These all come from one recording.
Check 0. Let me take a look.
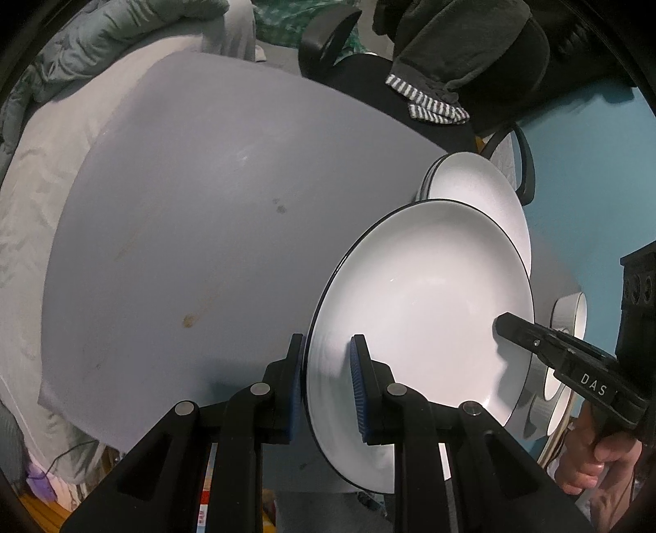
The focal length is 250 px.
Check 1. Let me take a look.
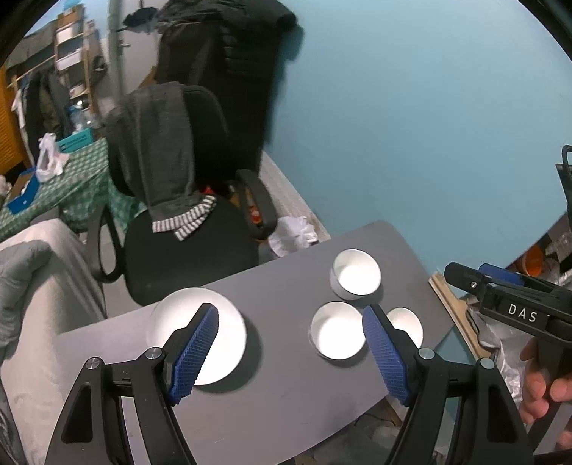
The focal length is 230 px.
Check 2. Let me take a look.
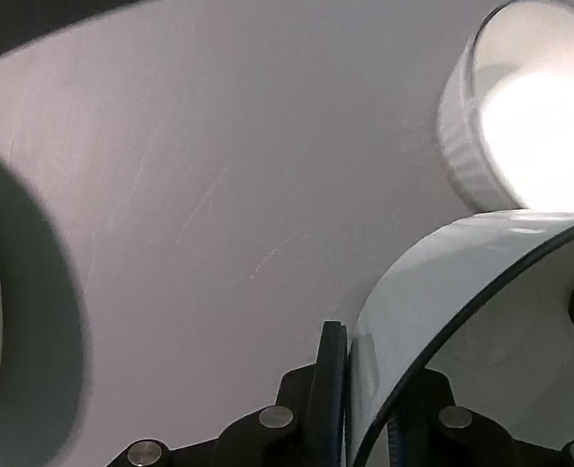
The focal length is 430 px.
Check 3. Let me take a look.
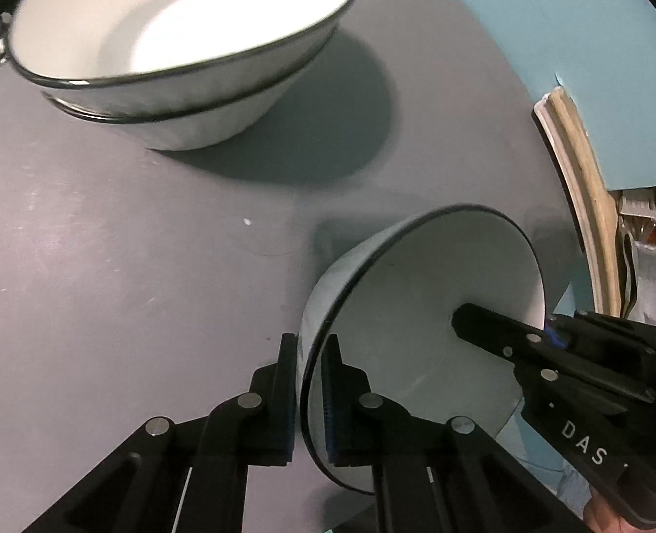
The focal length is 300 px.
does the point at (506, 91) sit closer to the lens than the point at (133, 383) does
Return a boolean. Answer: false
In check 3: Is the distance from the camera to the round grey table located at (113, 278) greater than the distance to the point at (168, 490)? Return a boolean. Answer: true
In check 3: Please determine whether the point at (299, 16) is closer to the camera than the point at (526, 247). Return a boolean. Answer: true
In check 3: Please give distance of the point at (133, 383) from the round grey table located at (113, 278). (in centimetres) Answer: 5 cm
